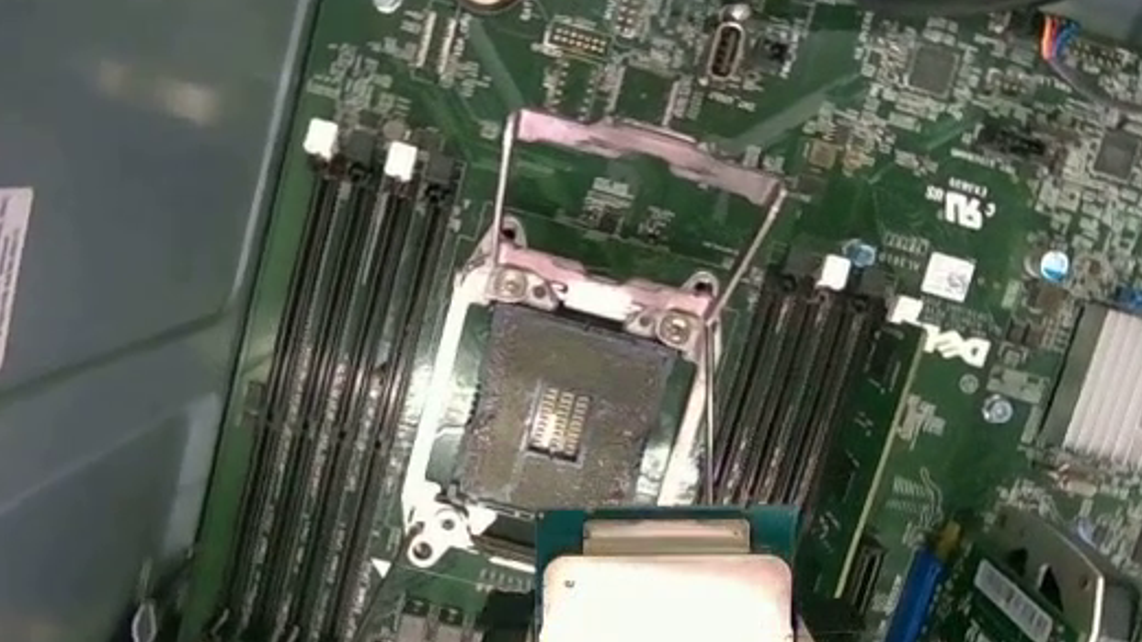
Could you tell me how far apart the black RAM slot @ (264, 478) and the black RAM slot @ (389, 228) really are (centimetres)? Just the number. 8.0
